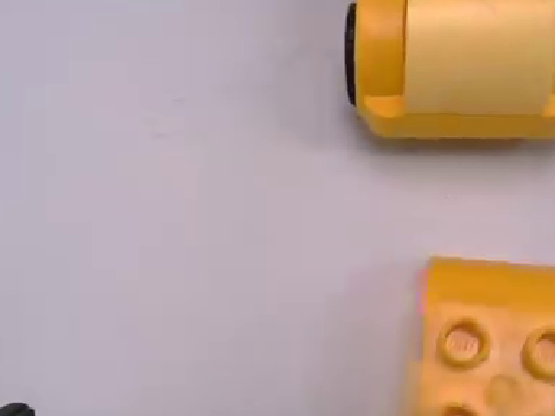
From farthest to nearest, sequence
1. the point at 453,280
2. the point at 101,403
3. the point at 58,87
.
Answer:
the point at 58,87 → the point at 101,403 → the point at 453,280

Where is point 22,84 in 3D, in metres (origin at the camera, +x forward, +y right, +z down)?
(0.190, -0.083, -0.040)

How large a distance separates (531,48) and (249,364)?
0.095 m

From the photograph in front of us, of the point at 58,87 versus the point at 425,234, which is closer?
the point at 425,234

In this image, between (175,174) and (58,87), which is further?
(58,87)

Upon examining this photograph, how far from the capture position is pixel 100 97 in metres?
0.181

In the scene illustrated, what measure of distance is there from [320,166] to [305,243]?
2.3 centimetres

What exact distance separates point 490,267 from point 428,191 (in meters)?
0.033

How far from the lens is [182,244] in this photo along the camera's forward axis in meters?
0.152

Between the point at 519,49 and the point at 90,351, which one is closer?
the point at 519,49

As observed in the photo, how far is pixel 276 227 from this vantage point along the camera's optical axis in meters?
0.149

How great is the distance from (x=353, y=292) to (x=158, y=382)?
52mm

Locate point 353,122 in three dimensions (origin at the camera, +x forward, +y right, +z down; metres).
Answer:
(0.158, 0.021, -0.024)

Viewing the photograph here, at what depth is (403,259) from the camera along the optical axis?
13.8 centimetres

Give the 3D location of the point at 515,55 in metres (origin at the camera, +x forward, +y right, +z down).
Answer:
(0.117, 0.050, -0.032)

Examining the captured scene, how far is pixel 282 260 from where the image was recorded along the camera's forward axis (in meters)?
0.144

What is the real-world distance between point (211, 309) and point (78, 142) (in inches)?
2.77

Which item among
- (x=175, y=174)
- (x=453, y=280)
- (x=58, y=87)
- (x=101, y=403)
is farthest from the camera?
(x=58, y=87)

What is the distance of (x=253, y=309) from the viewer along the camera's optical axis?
0.140m

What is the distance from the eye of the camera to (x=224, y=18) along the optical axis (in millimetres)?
185

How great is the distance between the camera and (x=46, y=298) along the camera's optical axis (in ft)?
0.503

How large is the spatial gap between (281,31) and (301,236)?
70 mm

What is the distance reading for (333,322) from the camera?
13.5cm
